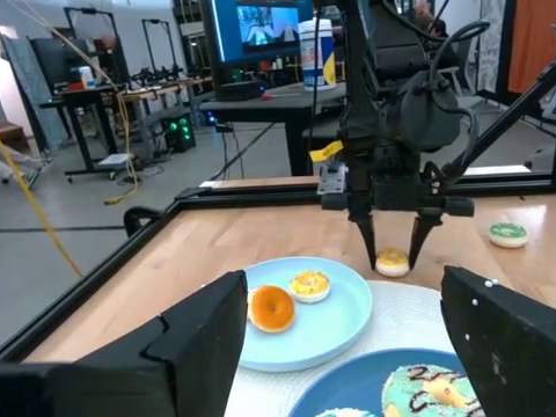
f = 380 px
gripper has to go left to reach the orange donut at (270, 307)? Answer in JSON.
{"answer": true}
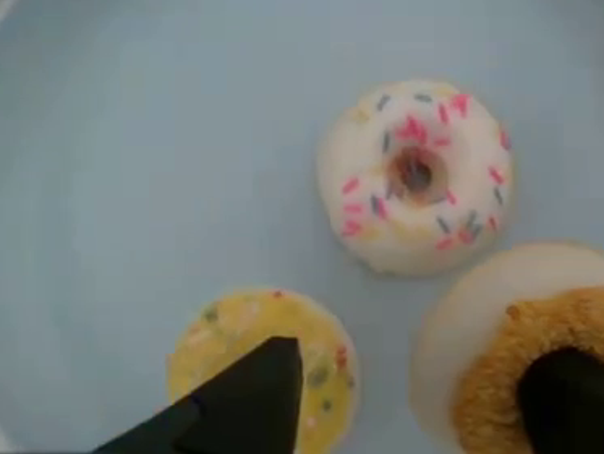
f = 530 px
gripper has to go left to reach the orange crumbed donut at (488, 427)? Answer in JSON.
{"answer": false}
